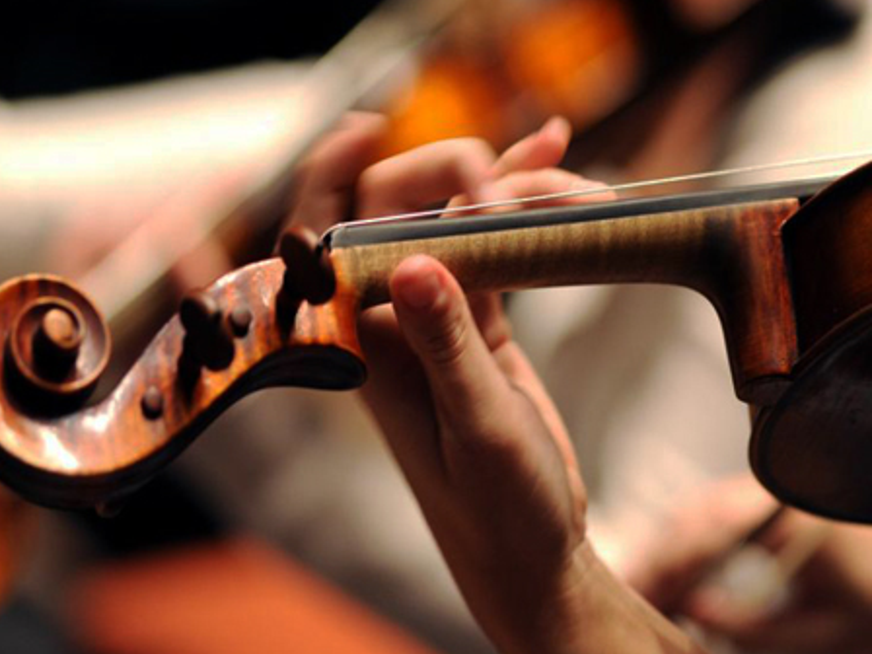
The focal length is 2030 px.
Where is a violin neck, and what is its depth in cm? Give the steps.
Location: (616, 255)
Endpoints: (335, 240), (787, 279)
Size in the image = sqrt((787 - 335)^2 + (279 - 240)^2) = 454 px
Physical size: about 12.8 cm
Distance from the camera = focal length * physical size / size in the image = 2030 * 12.8 / 454 = 57.2 cm
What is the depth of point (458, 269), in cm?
56.7
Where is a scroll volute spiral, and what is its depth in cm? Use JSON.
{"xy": [152, 398], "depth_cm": 54.0}
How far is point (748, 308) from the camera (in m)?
0.57
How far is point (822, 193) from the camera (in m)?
0.56
